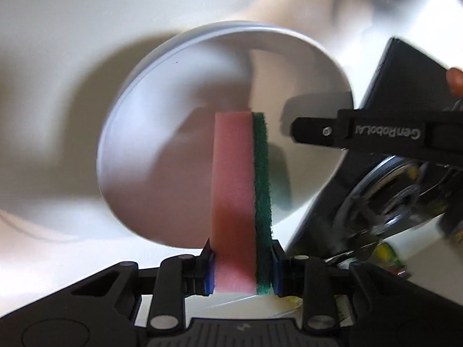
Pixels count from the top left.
1. distance the white bowl at (x=173, y=124) and the sponge at (x=241, y=234)
(Unit: metres) No need to be exact. Leave out the unit.
0.09
2. Need the sponge at (x=241, y=234)'s length. (Unit: metres) No need to be exact. Leave out the unit.
0.09
3. How wide is the sponge at (x=241, y=234) from the gripper's point of view? (Unit: metres) No need to be exact. Leave out the unit.
0.03
4. I'd like to know which is nearer the camera: the white bowl or the sponge at (x=241, y=234).
sponge
